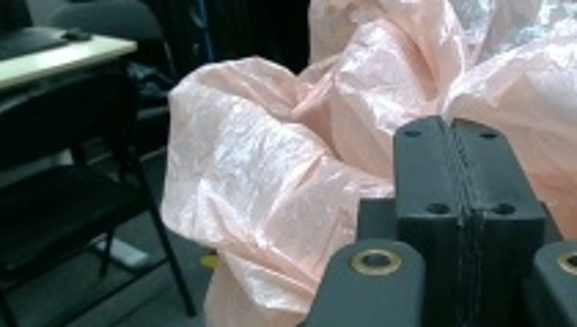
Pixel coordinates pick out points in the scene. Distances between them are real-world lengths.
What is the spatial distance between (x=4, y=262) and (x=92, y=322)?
0.492 metres

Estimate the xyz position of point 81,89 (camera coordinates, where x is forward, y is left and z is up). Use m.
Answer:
(1.437, 0.457, 0.169)

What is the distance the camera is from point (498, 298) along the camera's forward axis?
0.082m

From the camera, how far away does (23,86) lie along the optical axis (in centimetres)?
167.7

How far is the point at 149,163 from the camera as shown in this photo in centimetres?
283.7

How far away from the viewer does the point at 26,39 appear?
200.7cm

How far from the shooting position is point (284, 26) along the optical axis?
70.12 inches

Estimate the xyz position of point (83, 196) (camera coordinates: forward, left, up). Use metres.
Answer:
(1.682, 0.524, -0.084)

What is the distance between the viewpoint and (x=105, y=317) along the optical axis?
6.233ft

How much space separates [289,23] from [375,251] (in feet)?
5.703

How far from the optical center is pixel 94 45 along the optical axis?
189.5cm

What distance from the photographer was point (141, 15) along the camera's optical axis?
258.0 cm

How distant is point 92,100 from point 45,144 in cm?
14.0

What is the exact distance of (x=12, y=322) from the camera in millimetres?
1497

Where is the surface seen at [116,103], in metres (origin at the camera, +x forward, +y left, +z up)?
(1.559, 0.413, 0.151)
